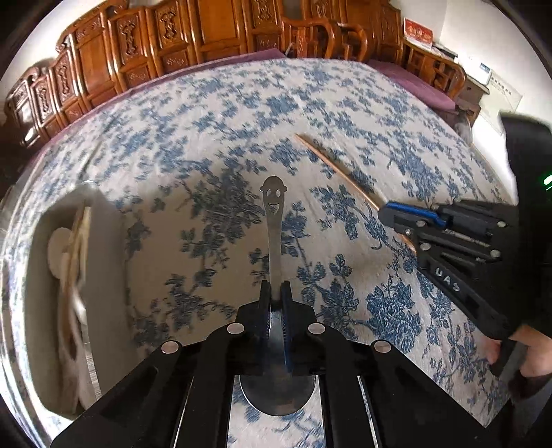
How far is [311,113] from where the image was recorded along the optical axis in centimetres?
26.2

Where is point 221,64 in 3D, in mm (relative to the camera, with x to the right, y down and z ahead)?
(-241, -757, 699)

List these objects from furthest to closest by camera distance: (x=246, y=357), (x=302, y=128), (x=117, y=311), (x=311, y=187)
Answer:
(x=302, y=128) → (x=311, y=187) → (x=117, y=311) → (x=246, y=357)

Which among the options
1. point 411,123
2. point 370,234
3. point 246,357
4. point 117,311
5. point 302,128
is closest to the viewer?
point 246,357

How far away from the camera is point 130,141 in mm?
251

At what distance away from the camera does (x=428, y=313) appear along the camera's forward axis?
13.4 centimetres

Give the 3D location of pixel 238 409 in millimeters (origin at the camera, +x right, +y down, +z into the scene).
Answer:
(-26, 120, 107)

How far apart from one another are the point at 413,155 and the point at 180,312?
0.317 metres

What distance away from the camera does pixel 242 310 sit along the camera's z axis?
0.095 metres

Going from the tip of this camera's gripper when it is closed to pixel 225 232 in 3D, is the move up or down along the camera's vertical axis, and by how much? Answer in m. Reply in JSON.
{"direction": "up", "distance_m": 0.037}

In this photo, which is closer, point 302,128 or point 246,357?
point 246,357

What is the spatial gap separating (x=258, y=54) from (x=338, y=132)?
3.058ft

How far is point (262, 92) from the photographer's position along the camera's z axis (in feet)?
0.988

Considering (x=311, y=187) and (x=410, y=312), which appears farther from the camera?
(x=311, y=187)

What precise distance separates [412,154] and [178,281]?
30.6cm

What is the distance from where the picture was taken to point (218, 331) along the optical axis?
0.077m

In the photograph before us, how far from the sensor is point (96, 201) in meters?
0.130

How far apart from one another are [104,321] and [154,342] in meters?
0.043

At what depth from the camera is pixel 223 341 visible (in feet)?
0.234

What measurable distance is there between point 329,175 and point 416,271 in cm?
12.4

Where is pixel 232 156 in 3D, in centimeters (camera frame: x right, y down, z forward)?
(-4.7, -8.5, 21.7)

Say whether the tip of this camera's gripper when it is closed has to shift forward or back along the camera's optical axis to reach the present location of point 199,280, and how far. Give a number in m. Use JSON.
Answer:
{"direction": "forward", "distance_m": 0.023}

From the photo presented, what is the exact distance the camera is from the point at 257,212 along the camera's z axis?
182mm

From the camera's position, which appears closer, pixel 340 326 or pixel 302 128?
pixel 340 326

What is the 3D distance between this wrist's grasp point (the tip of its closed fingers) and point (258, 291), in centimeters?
2.4

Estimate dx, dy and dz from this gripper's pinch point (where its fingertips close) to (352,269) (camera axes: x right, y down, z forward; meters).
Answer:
(0.060, -0.008, 0.026)

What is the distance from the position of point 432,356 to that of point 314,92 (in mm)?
396
